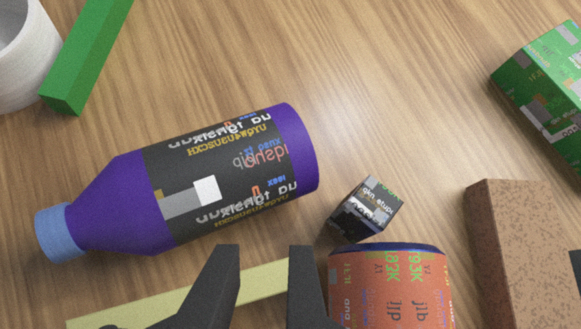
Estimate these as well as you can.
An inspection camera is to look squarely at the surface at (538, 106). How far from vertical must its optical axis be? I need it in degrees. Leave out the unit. 90
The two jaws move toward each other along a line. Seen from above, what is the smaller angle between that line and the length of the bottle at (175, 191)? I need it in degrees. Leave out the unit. 25
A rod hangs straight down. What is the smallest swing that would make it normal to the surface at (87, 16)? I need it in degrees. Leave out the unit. 0
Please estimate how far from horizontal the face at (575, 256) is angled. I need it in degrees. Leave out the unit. 90
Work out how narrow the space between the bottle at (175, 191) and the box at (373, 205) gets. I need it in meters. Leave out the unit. 0.018
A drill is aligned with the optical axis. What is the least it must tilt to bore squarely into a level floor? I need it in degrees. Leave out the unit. 22
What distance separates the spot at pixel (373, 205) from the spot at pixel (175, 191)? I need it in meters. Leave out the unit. 0.105
